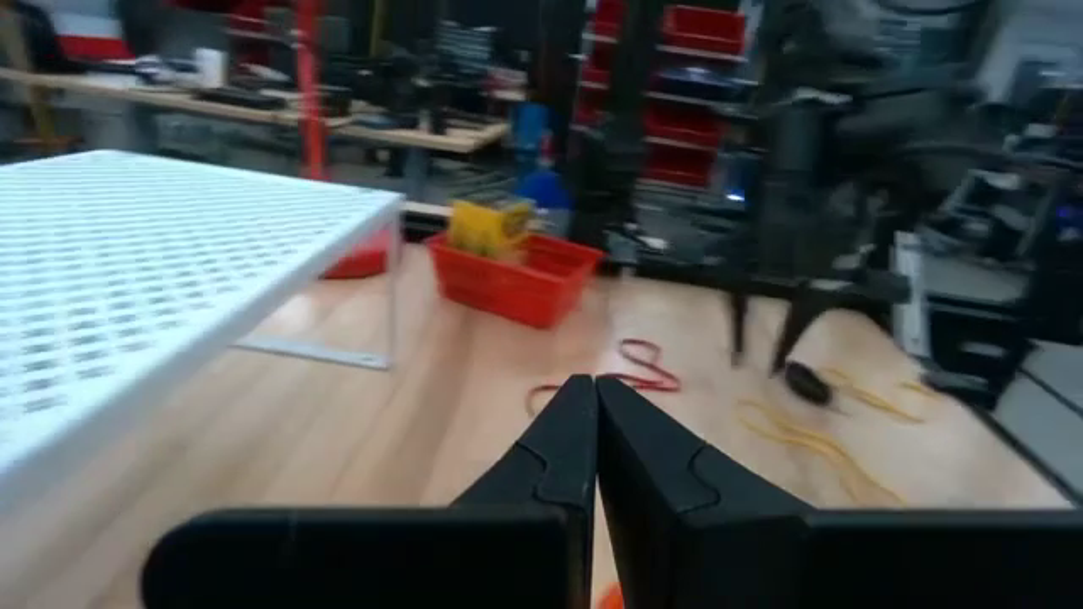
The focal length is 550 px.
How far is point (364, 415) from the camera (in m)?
0.377
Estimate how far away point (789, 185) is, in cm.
39.2
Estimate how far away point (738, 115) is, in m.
3.653
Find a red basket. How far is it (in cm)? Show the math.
Position in the image: (532, 290)
Edge pixels: (430, 249), (581, 292)
Size in the image = √((581 − 430)² + (292 − 249)²) = 157 px
True size ≈ 15.5 cm
Depth = focal length × true size / size in the image = 550 × 15.5 / 157 = 54.3 cm
